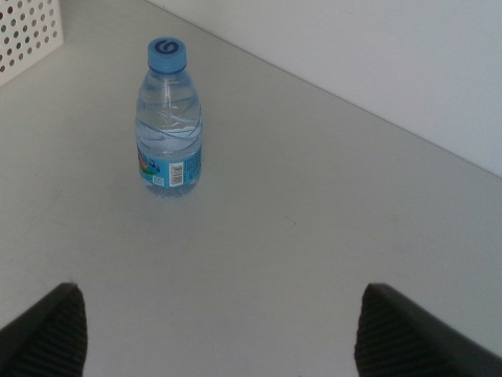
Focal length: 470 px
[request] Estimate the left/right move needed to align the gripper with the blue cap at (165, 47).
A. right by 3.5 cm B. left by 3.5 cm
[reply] B.
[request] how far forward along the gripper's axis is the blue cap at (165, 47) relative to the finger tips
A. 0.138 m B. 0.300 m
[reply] B.
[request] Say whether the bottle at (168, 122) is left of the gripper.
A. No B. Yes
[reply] B.
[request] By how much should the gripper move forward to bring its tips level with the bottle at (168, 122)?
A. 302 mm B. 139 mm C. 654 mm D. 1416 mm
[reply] A.
